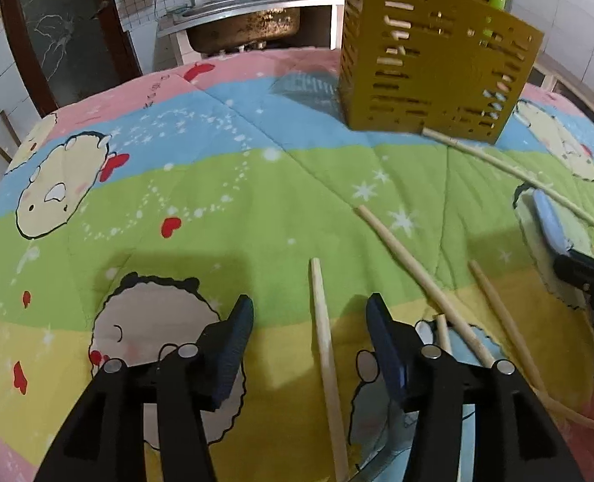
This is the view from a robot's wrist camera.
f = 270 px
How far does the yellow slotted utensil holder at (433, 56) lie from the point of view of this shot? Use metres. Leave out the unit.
0.131
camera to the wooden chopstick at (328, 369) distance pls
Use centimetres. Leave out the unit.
10.9
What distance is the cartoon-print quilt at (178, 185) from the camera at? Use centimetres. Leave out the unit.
16.5
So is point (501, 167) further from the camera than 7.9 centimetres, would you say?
Yes
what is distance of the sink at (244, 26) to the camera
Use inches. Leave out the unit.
27.0
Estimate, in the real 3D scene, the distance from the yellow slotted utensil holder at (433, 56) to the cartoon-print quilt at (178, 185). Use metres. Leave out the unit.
0.196
